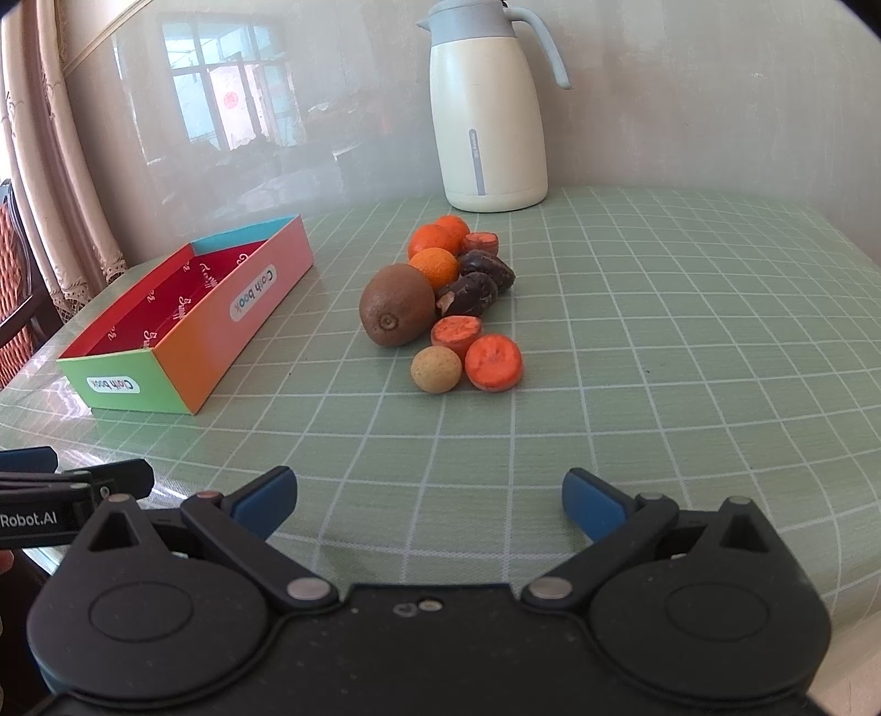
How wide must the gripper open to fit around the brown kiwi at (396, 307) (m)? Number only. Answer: 0.046
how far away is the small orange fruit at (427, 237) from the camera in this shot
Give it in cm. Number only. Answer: 31.0
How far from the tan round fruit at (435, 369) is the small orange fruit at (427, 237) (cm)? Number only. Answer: 14.5
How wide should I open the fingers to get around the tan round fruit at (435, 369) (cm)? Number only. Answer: 2.7
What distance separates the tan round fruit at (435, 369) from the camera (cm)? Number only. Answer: 21.0
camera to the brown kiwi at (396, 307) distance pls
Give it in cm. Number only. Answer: 23.5
